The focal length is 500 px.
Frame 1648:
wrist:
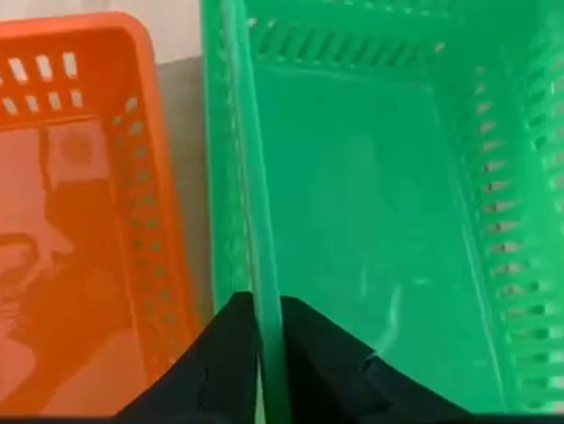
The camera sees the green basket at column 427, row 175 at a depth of 228 mm.
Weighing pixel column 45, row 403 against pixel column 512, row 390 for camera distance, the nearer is pixel column 512, row 390.
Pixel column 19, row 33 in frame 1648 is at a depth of 179 mm.
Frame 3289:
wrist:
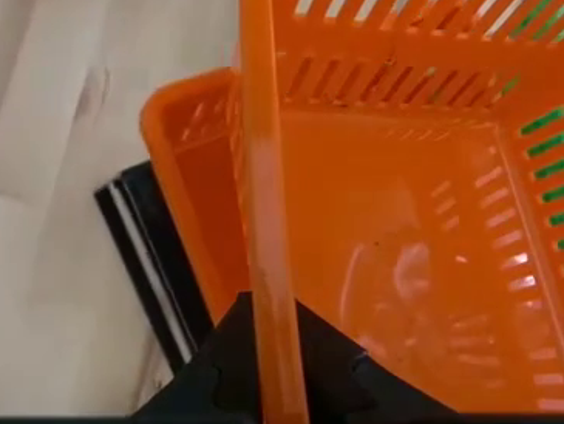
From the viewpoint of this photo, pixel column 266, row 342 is 78 mm away.
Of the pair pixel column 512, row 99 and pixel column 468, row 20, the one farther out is pixel column 512, row 99.
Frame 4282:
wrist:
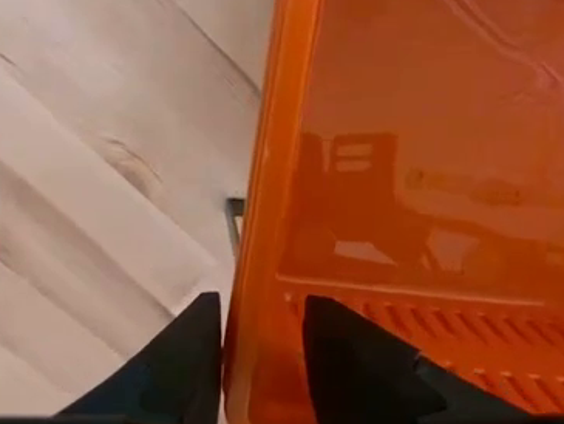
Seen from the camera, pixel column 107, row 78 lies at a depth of 275 mm.
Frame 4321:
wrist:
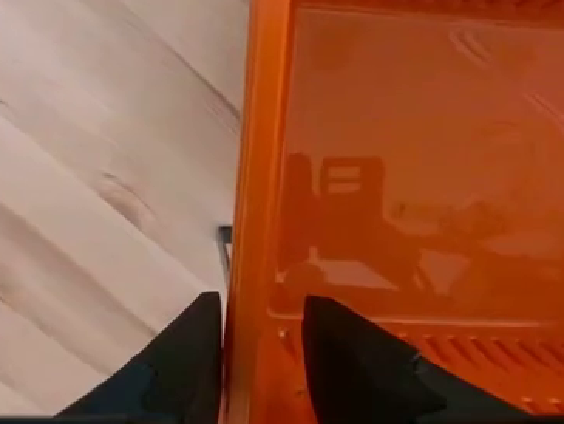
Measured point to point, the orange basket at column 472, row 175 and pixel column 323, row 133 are 61 mm apart.
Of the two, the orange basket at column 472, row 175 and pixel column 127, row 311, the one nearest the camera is the orange basket at column 472, row 175.
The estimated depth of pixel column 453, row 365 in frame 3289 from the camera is 186 mm.
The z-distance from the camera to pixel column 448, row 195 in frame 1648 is 230 mm.
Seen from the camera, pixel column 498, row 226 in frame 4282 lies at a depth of 204 mm.
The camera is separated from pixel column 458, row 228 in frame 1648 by 228 mm.
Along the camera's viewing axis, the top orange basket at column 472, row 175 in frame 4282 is 197 mm out.
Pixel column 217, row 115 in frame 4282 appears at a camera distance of 289 mm.
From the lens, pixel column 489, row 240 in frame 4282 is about 205 mm away.
